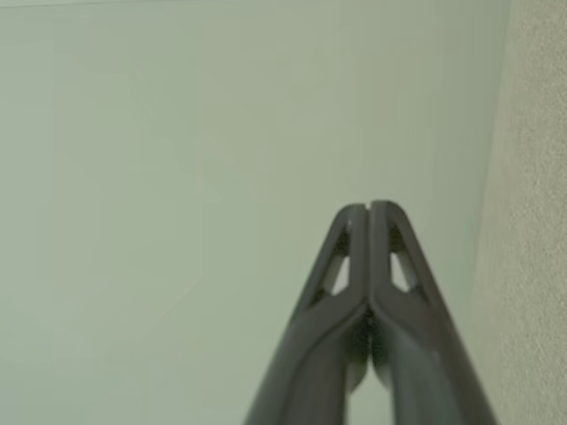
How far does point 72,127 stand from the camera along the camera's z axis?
2.613 ft

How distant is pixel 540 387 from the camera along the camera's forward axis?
0.330 m

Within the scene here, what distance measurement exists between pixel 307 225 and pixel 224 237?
0.420 feet

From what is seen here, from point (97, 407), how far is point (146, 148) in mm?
592

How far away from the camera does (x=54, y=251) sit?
0.927 m

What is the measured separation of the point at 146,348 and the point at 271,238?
1.083ft

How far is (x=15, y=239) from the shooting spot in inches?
36.17

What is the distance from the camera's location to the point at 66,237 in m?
0.912

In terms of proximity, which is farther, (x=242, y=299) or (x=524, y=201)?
(x=242, y=299)

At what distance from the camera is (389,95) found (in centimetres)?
75.1

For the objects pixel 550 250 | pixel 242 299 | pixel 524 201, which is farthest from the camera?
pixel 242 299

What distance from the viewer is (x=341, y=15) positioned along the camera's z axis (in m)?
0.693

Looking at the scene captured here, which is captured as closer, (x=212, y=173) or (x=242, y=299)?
(x=212, y=173)

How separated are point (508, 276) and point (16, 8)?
2.091ft

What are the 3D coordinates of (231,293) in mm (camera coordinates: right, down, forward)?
(-81, 131, 967)

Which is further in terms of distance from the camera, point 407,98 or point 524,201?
point 407,98

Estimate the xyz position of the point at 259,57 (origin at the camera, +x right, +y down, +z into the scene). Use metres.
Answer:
(-0.029, -0.198, 0.728)

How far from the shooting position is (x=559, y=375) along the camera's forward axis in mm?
303

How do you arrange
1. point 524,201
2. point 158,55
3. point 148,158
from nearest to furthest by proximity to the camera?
point 524,201, point 158,55, point 148,158

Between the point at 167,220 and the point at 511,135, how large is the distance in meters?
0.610

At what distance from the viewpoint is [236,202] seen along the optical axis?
2.825 feet

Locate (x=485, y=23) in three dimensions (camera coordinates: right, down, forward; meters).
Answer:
(0.254, -0.237, 0.685)

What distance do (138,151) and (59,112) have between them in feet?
0.364
